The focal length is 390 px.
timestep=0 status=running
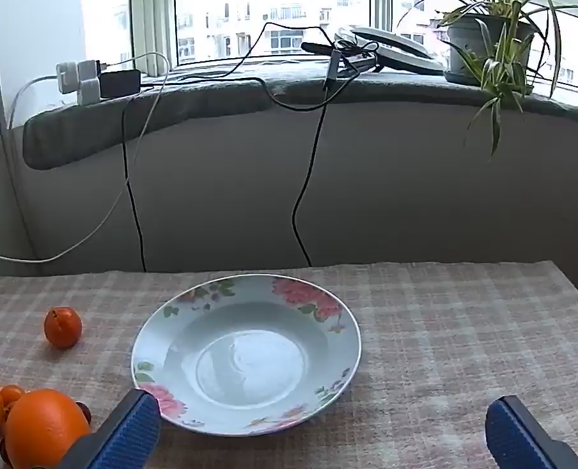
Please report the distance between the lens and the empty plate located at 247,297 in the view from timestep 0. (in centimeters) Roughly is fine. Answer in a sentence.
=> The estimated depth of the empty plate located at 247,297 in the view from timestep 0 from the camera is 36 centimeters.
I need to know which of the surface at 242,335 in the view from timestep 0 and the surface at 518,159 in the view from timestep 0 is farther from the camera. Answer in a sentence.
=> Of the two, the surface at 242,335 in the view from timestep 0 and the surface at 518,159 in the view from timestep 0, the farther is the surface at 518,159 in the view from timestep 0.
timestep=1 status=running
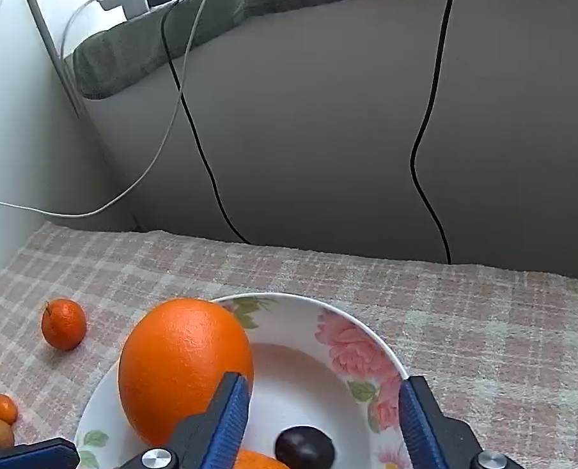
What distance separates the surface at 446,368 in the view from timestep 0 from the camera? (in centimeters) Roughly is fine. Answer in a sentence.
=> From the lens, the surface at 446,368 in the view from timestep 0 is about 29 centimeters away.
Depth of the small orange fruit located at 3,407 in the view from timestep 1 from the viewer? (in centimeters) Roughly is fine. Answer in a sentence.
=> Relative to the camera, the small orange fruit located at 3,407 in the view from timestep 1 sits at a depth of 23 centimeters.
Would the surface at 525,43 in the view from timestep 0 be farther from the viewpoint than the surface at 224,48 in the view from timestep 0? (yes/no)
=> No
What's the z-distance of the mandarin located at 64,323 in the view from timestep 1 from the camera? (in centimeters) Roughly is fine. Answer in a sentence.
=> The camera's distance to the mandarin located at 64,323 in the view from timestep 1 comes out to 27 centimeters.
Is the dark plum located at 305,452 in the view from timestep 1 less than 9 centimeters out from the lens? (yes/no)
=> No
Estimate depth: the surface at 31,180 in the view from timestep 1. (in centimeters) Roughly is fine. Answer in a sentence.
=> The camera's distance to the surface at 31,180 in the view from timestep 1 comes out to 47 centimeters.
